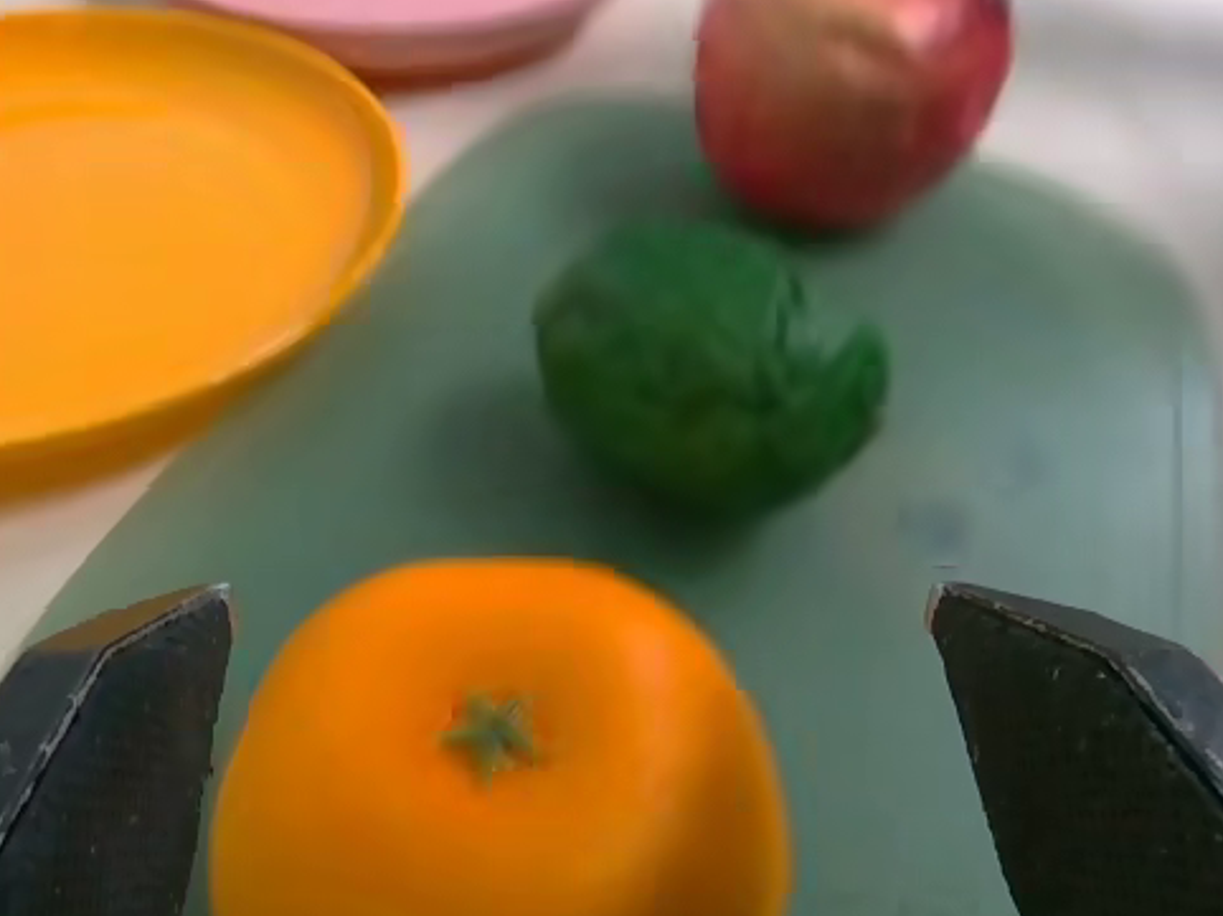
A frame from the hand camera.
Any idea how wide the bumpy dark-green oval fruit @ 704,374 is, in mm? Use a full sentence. A gripper closing on the bumpy dark-green oval fruit @ 704,374 needs an opening of about 61 mm.
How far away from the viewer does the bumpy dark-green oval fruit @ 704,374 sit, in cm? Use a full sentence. The bumpy dark-green oval fruit @ 704,374 lies at roughly 17.2 cm from the camera.
